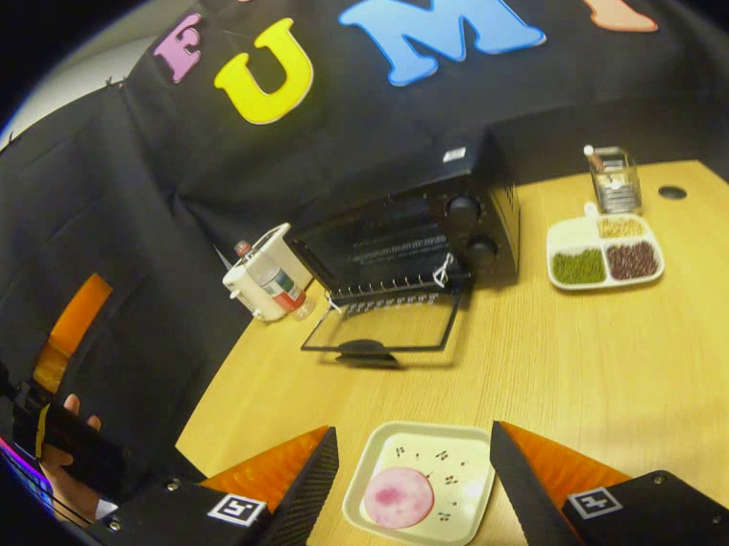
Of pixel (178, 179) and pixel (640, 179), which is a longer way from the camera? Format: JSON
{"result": "pixel (178, 179)"}
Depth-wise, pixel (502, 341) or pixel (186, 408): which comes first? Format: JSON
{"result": "pixel (502, 341)"}
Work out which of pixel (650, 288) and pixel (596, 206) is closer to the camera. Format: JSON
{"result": "pixel (650, 288)"}
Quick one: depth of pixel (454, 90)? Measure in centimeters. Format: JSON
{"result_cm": 46.0}
